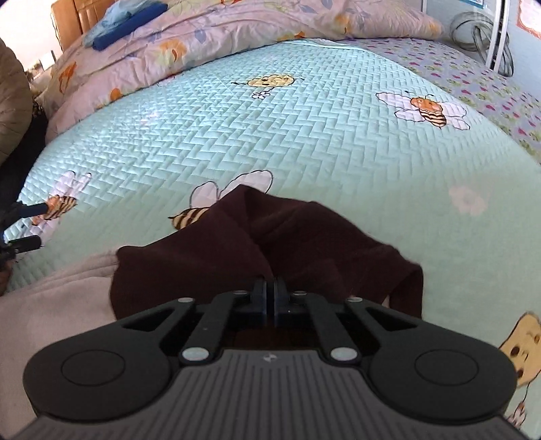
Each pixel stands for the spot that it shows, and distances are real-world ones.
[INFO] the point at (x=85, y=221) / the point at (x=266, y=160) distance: 23.4 cm
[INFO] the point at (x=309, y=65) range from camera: 45.9 cm
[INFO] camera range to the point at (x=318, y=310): 7.9 cm
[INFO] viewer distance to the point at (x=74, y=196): 27.7 cm
